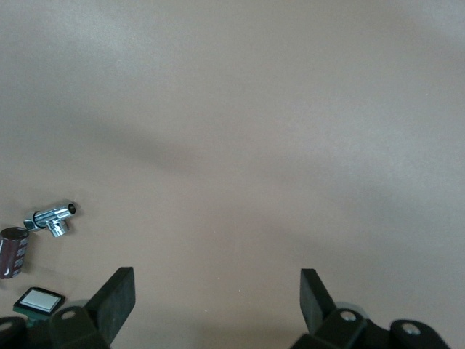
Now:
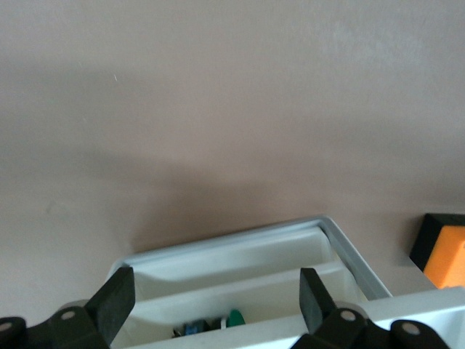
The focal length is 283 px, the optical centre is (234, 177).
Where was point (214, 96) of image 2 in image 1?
hidden
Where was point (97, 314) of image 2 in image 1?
on the gripper
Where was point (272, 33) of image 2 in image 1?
[355, 287]
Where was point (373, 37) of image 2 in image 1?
[422, 301]
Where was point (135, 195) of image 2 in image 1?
out of view
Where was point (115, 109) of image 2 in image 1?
[231, 309]
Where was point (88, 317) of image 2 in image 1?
on the gripper
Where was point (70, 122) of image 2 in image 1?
[195, 310]
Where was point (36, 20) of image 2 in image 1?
[202, 250]
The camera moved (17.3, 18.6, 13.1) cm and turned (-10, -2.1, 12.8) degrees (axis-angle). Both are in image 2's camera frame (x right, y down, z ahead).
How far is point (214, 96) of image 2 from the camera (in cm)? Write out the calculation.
Same point in image 1: hidden, so can't triangulate
Depth by eye ≈ 30.1 cm
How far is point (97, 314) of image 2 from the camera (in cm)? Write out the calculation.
Same point in image 1: it moves with the camera, so can't triangulate
Depth by eye ≈ 11.3 cm
